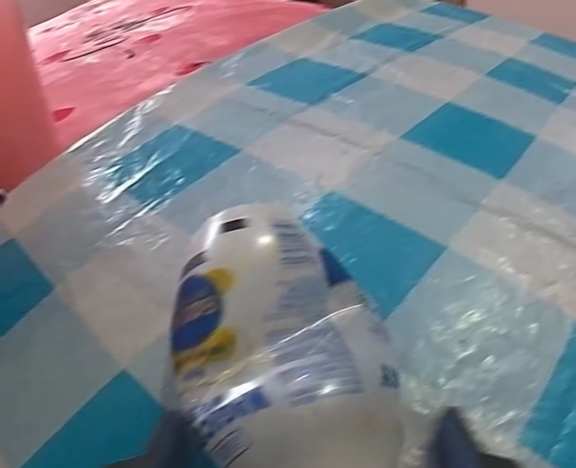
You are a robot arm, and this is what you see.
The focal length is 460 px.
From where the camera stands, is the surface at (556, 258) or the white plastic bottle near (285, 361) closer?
The white plastic bottle near (285, 361)

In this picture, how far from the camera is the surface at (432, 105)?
Approximately 246 mm

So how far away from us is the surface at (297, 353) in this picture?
Approximately 100 mm

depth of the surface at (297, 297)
Approximately 108 mm

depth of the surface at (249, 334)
Approximately 104 mm

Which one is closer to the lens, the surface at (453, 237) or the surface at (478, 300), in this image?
The surface at (478, 300)

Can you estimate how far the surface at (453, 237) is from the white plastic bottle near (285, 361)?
Approximately 100 mm

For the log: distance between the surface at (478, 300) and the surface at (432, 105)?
Approximately 140 mm

